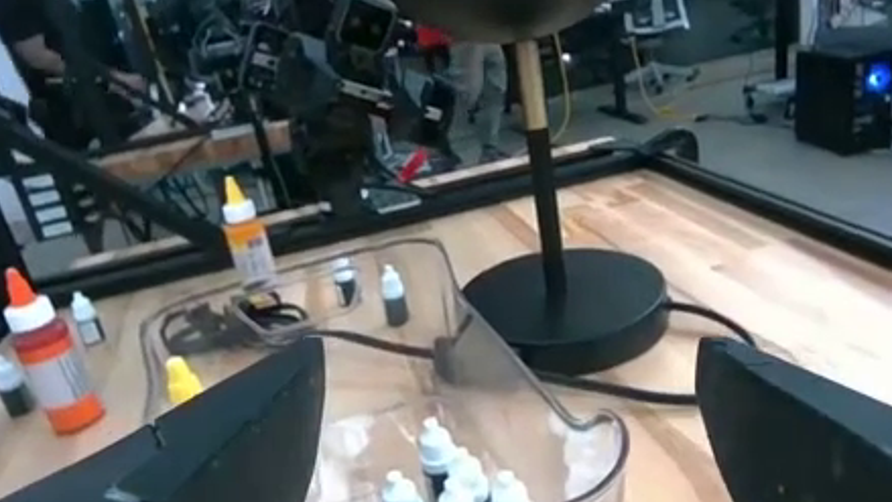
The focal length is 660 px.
**Question:** Relative to the photo, should the orange-capped bottle at [45, 348] be pushed down or up so it arrives at the yellow bottle at [244, 226]?
[1] up
[2] down
**Answer:** 1

**Question:** To put the orange-capped bottle at [45, 348] where the yellow bottle at [244, 226] is, should it go right or left in the photo?
[1] left
[2] right
**Answer:** 2

